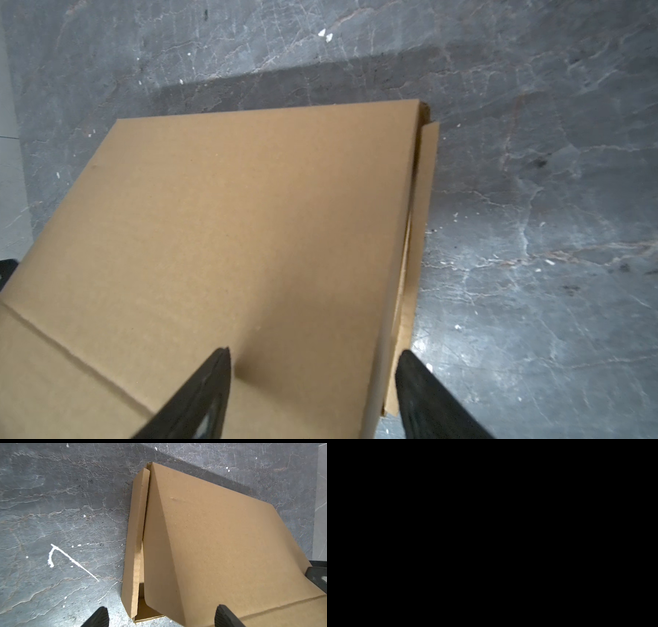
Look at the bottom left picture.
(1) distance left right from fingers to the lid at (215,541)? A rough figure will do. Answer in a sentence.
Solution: It comes to 56 mm right.
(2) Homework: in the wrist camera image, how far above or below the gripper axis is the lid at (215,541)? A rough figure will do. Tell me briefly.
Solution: 8 mm up in the wrist view.
